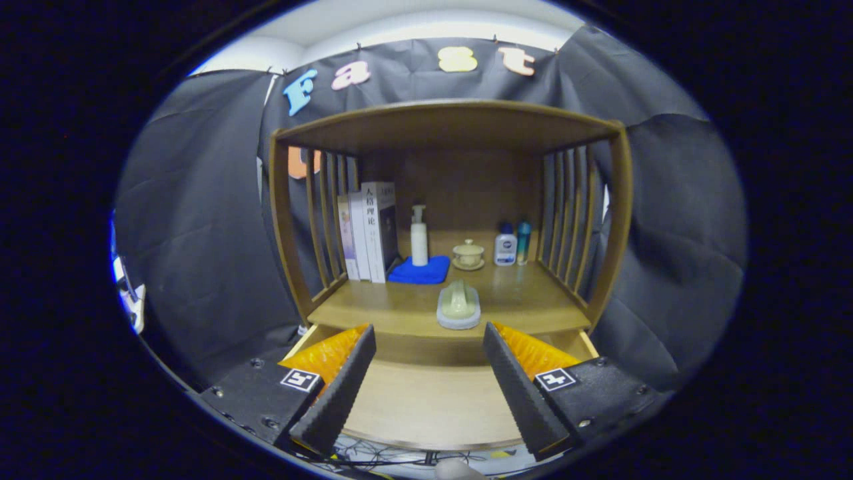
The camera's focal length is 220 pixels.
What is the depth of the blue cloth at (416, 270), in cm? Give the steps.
True size ~ 13.8 cm
Edges: (394, 270), (448, 270)
Apparent size = 448 - 394 = 54 px
Distance = focal length * true size / apparent size = 220 * 13.8 / 54 = 56.2 cm
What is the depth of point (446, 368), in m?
0.343
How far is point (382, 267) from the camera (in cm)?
49.9
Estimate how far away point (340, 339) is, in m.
0.115
